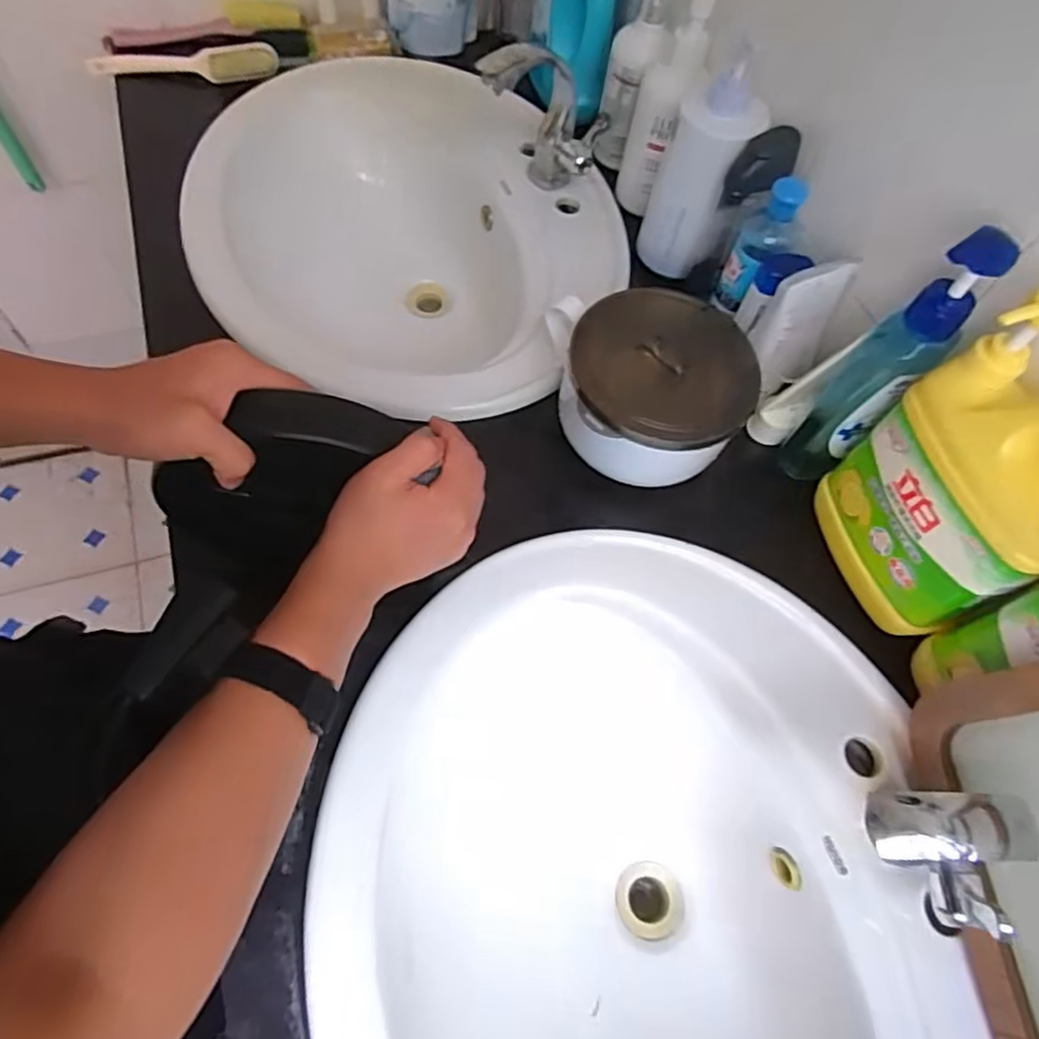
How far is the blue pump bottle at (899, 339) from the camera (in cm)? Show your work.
Edges: (782, 468), (1013, 238)
Physical span across the line of sight ≈ 24.9 cm
Span in pixels = √((1013 - 782)² + (468 - 238)²) = 326 px
Focal length ≈ 670 px
Depth = focal length × physical span / span in pixels = 670 × 24.9 / 326 = 51.2 cm
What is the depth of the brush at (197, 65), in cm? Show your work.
Edges: (92, 74), (279, 59)
Physical span across the line of sight ≈ 22.6 cm
Span in pixels = √((279 - 92)² + (74 - 59)²) = 188 px
Depth = focal length × physical span / span in pixels = 670 × 22.6 / 188 = 80.5 cm
